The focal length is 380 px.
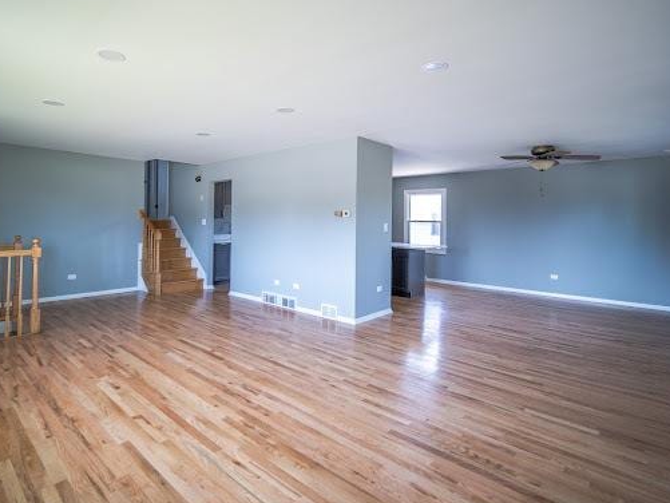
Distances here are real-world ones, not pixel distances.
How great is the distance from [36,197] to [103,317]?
2.61m

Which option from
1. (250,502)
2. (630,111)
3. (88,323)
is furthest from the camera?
(88,323)

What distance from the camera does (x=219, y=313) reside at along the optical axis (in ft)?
18.5

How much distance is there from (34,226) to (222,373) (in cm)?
498

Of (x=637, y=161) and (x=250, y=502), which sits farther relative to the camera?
(x=637, y=161)

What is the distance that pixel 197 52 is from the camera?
2.48 m

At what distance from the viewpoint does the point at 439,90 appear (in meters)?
3.24

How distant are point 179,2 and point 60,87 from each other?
2.03 meters

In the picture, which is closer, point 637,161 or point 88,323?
point 88,323

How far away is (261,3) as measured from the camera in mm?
1901

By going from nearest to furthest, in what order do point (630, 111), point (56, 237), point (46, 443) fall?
point (46, 443) → point (630, 111) → point (56, 237)

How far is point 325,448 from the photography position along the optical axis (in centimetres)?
239

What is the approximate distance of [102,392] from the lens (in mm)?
2962

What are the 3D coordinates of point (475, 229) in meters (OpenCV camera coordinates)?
(3.05, -0.51, 8.41)

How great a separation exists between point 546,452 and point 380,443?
1000 mm

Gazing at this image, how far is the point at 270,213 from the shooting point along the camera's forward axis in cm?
622

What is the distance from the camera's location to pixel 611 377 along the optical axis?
3704 millimetres

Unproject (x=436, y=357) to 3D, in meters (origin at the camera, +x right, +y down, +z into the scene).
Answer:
(1.04, 1.09, 4.07)

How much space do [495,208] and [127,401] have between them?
7.54 m

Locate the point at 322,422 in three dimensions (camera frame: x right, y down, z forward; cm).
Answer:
(-9, 118, 270)

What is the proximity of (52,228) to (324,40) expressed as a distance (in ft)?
20.4

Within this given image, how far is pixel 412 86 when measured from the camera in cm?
315

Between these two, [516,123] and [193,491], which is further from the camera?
[516,123]
